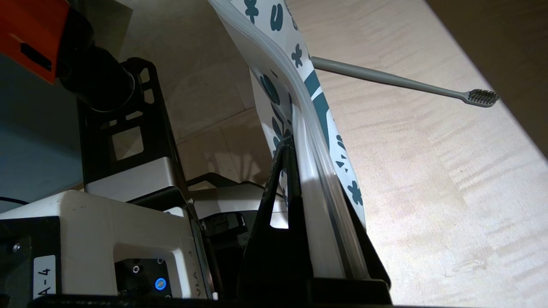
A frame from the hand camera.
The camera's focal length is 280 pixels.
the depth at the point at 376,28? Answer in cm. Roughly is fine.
Around 31 cm.
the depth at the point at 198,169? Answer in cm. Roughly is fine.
Around 113 cm.
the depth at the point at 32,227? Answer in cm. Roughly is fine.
Around 17 cm.
